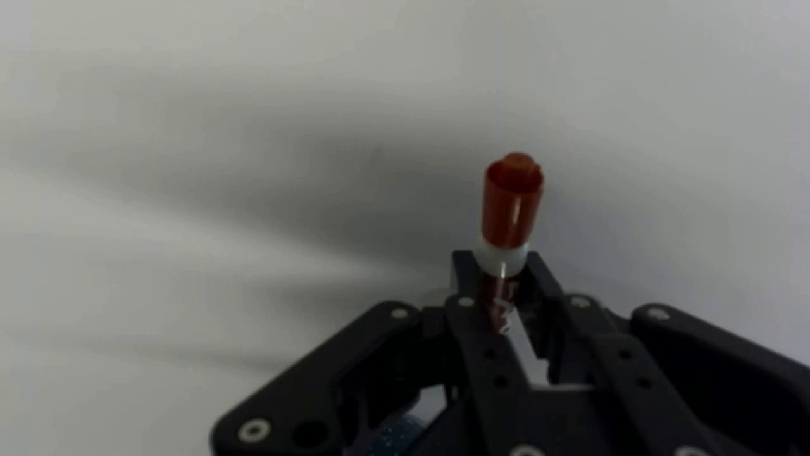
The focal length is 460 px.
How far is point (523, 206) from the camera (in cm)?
13.5
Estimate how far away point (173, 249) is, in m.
0.172
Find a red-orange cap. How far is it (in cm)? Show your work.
Position in the image: (513, 178)
Edge pixels: (509, 247), (516, 152)
Apparent size = sqrt((516 - 509)**2 + (247 - 152)**2) = 95 px
True size ~ 3.0 cm
Distance from the camera = focal length * true size / apparent size = 460 * 3.0 / 95 = 14.5 cm
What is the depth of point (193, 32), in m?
0.143
